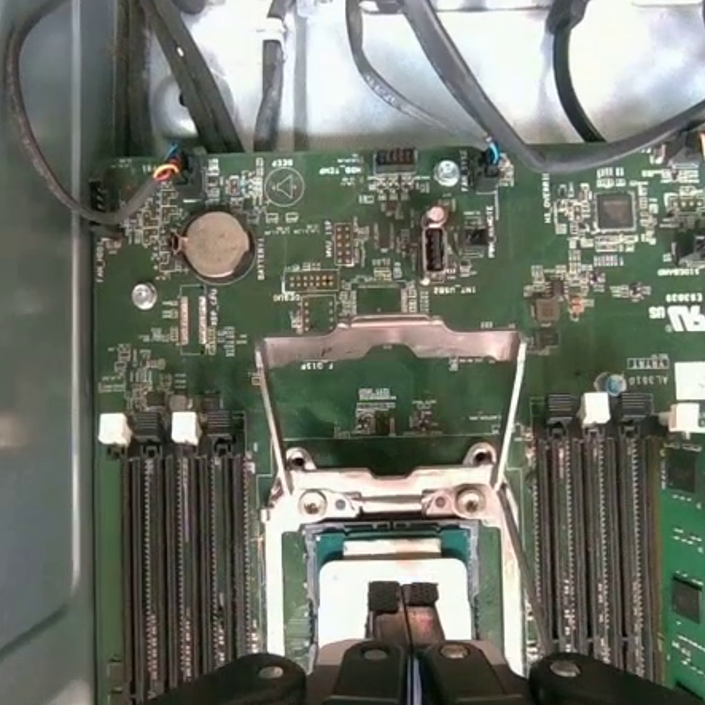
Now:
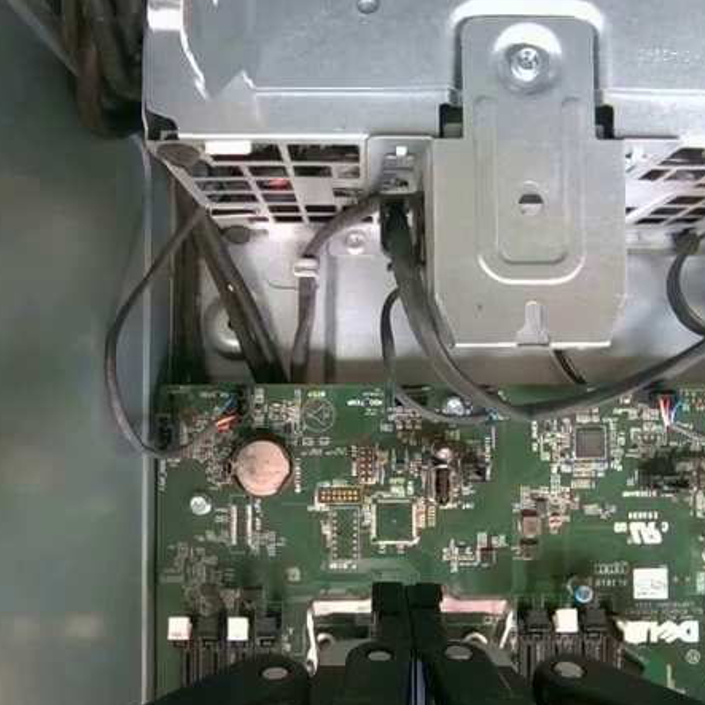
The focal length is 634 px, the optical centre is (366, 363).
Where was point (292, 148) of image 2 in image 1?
out of view
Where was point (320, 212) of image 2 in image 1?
out of view
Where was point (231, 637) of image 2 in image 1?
[177, 436]
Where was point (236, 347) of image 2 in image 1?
[190, 128]
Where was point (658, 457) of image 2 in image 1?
[699, 227]
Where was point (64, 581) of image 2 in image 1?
out of view
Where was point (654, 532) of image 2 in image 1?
[699, 317]
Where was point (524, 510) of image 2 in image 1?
[537, 293]
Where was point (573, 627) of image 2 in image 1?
[604, 417]
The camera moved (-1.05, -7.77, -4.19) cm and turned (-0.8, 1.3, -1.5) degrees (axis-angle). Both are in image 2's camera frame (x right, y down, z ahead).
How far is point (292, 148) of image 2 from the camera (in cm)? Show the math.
Match in image 1: out of view, so can't triangulate
Estimated depth ≈ 16.8 cm
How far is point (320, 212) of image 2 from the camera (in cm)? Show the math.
Match in image 1: out of view, so can't triangulate
Estimated depth ≈ 23.0 cm
